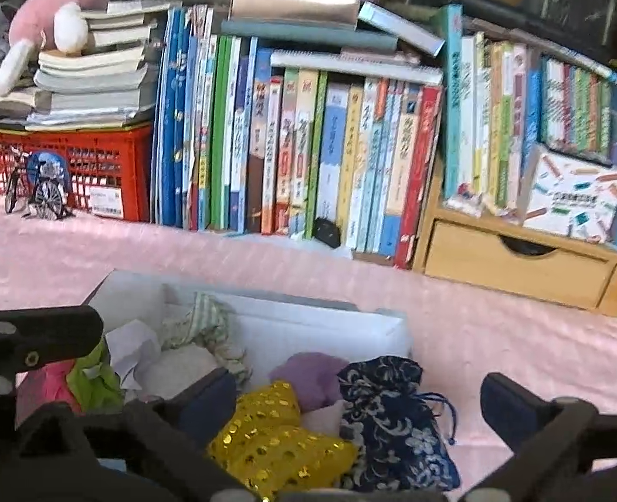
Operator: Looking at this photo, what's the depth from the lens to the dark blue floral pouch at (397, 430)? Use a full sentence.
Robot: The distance between the camera and the dark blue floral pouch at (397, 430) comes out to 23.6 cm.
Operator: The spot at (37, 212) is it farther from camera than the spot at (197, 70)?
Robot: Yes
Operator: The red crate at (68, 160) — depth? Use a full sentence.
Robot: Along the camera's viewing axis, the red crate at (68, 160) is 55.8 cm out.
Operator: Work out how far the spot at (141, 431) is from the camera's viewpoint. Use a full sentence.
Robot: Seen from the camera, the spot at (141, 431) lies at a depth of 7.9 cm.
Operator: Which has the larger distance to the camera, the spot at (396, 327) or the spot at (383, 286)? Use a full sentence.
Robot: Comparing how far the spot at (396, 327) and the spot at (383, 286) are from the camera, the farther is the spot at (383, 286).
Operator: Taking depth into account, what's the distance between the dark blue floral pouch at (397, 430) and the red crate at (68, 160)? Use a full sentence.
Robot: Between the dark blue floral pouch at (397, 430) and the red crate at (68, 160), the distance is 56.6 cm.
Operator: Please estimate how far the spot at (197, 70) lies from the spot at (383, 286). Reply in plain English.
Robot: Straight-line distance, the spot at (197, 70) to the spot at (383, 286): 34.3 cm.
